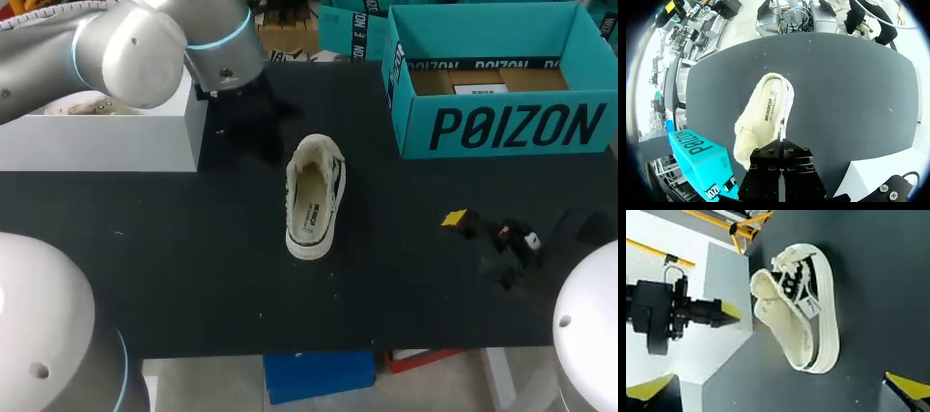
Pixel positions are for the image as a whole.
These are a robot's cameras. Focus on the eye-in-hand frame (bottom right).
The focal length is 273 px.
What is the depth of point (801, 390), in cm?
45.0
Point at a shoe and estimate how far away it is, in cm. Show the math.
Pixel: (797, 306)
Edge pixels: (756, 315), (834, 305)
Span in pixels = sqrt((834 - 756)^2 + (315 - 305)^2) = 79 px
Actual span ≈ 13.2 cm
Depth = focal length * actual span / span in pixels = 273 * 13.2 / 79 = 45.6 cm
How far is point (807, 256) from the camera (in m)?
0.493
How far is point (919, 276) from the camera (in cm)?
32.6
